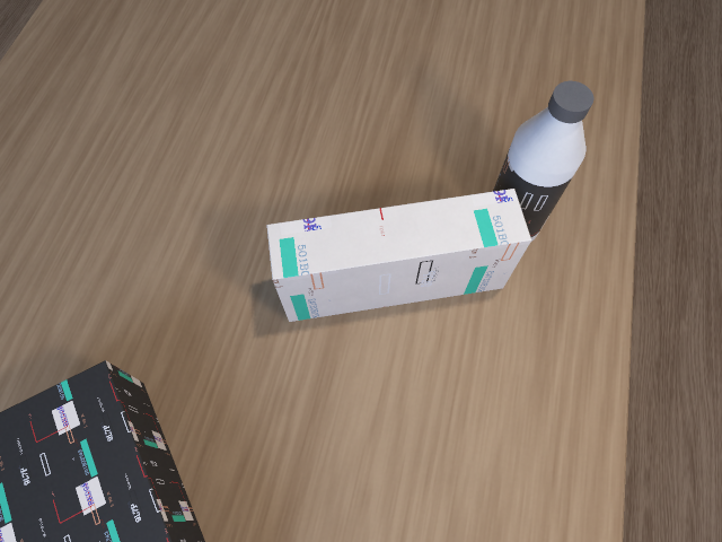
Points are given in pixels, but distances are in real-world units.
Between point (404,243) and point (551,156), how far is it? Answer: 5.4 inches.
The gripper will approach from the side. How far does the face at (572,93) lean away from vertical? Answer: 90°.
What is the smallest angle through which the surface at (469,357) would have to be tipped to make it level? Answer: 0°.
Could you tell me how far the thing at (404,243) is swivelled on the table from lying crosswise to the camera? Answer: 9°.
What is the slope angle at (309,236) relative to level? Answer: 0°.
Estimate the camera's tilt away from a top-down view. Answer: 25°.
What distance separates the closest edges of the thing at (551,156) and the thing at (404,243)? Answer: 0.3 inches.
